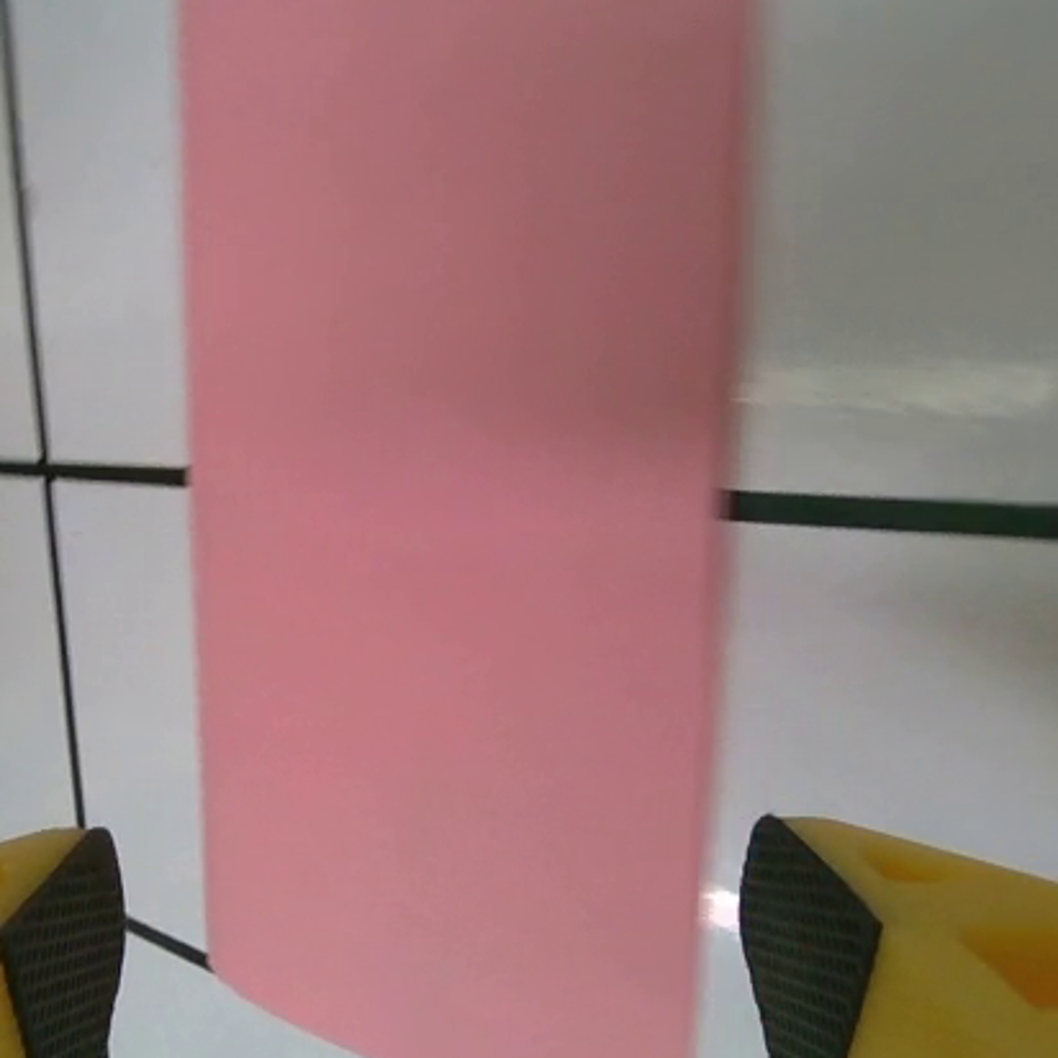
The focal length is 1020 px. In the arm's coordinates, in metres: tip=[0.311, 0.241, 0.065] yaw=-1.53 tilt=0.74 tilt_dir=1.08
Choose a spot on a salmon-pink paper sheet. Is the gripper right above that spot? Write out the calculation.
Salmon-pink paper sheet: at (466, 86)
Where the gripper would land: (681, 719)
Error right in the picture ≈ -0.030 m
Error up in the picture ≈ 0.087 m
Picture right, in the arm's axes = (cos(yaw), sin(yaw)) = (cos(-1.53), sin(-1.53)) = (0.041, -0.999)
Picture up, in the arm's axes = (-sin(yaw), cos(yaw)) = (0.999, 0.041)
Move = error right × picture right + error up × picture up = -0.030 × (0.041, -0.999) + 0.087 × (0.999, 0.041) = (0.086, 0.034) m
Goal = tip + move = (0.311, 0.241) + (0.086, 0.034) = (0.397, 0.275) m
Length of the move = √(0.086² + 0.034²) = 0.092 m
Lined up (within 0.02 m)? 0.092 ≥ 0.02, so no
